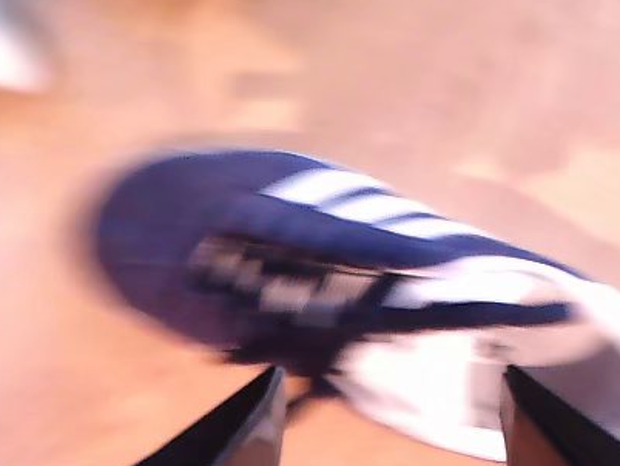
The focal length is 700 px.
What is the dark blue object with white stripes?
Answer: It looks like a shoe.
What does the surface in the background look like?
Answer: It is a blurry orange-tan and pinkish surface.
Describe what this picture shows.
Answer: A motion-blurred view of a dark blue and white striped shoe over an orange-tan surface, with two dark gripper fingers at the bottom edge.
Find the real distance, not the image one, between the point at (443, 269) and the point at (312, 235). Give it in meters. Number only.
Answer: 0.055
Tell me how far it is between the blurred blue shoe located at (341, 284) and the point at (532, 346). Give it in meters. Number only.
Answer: 0.104
